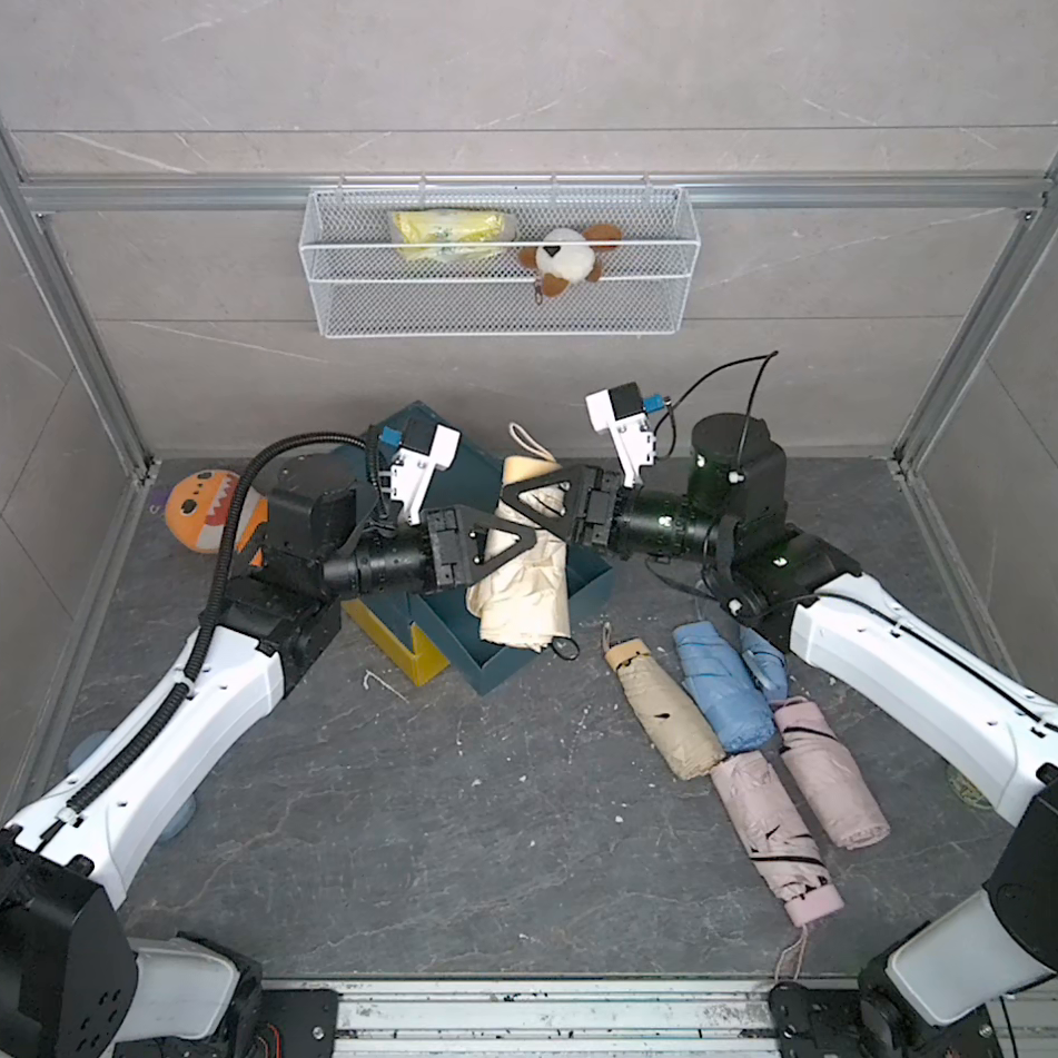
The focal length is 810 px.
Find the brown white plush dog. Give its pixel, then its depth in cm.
(565, 256), 87.1 cm
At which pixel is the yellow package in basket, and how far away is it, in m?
(421, 233), 0.854 m
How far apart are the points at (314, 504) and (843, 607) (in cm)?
37.3
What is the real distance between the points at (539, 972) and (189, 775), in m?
0.466
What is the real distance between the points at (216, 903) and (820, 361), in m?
1.024
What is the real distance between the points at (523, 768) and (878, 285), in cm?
75.8
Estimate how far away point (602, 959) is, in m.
0.796
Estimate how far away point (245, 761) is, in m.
0.928
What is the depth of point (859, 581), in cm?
57.5
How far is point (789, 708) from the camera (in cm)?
95.6
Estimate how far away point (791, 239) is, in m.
1.000
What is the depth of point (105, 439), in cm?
120.4
